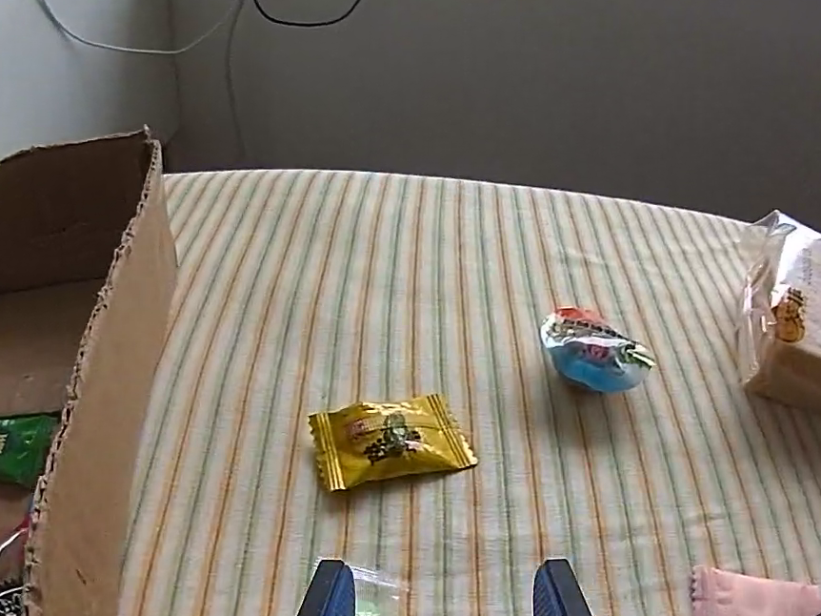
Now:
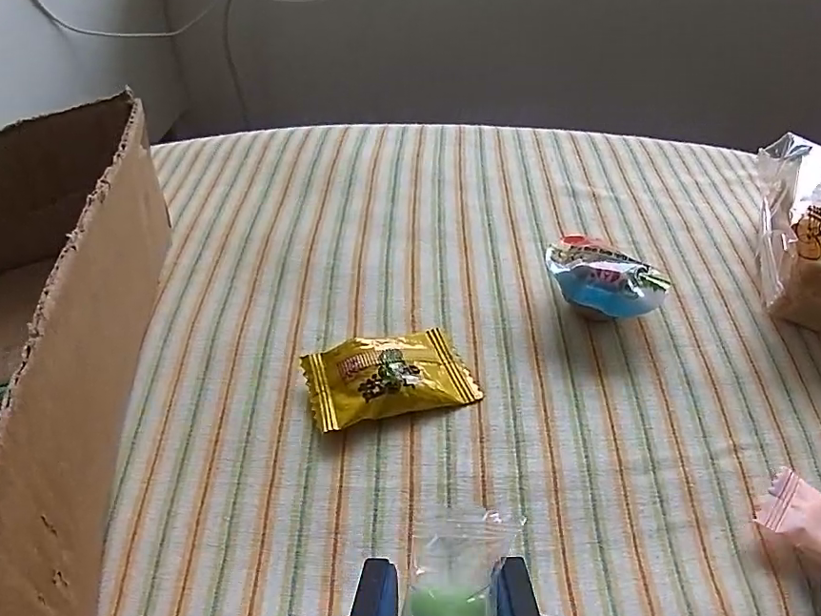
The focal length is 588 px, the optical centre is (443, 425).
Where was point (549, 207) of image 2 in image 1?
[542, 272]
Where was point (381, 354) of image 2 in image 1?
[385, 418]
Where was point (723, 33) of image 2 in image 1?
[715, 86]
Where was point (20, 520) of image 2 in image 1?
[62, 575]
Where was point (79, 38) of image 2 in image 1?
[85, 50]
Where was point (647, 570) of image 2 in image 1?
out of view
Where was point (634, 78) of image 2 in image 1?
[624, 126]
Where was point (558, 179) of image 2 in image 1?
[552, 244]
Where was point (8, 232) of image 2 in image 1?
[14, 256]
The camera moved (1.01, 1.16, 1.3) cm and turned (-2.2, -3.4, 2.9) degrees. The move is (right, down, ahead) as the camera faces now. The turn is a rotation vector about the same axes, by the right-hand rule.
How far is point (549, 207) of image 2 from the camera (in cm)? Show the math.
Match in image 1: (542, 272)
Lens distortion: too large to triangulate
Depth by eye ≈ 22.3 cm
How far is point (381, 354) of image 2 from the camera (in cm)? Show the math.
Match in image 1: (385, 418)
Lens distortion: small
Corrected for the turn = (385, 418) rotated by (2.2, 3.4, -2.9) degrees = (419, 398)
Shift in y = 398 − 354 = 44 px
Pixels from centre = 398 − 425 = -27 px
Depth = (focal length × move down − pixels from centre × move ahead) ÷ shift = (588 × 1.16 − (-27) × 1.3) ÷ 44 = (682.08 − (-35.1)) ÷ 44 = 717.18 ÷ 44 = 16.3 cm
